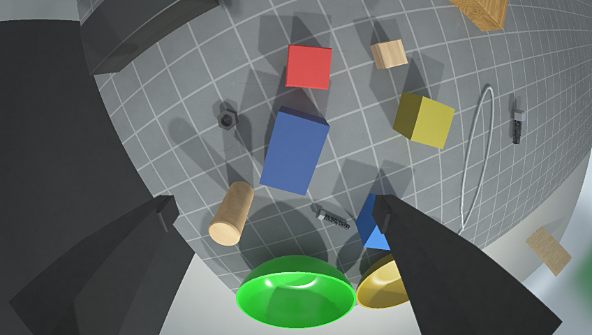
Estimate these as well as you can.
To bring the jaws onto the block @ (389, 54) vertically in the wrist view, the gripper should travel 3.0 inches up.
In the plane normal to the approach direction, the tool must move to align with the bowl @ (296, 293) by 0.5 inches right and 8.7 inches down.
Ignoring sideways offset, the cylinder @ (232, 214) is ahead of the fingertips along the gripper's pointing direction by 2.0 inches.
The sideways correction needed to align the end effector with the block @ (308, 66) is 0.8 inches right.
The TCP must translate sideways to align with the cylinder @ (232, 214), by 1.5 inches left.
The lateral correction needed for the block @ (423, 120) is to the right.
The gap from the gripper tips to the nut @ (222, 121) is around 4.5 inches.
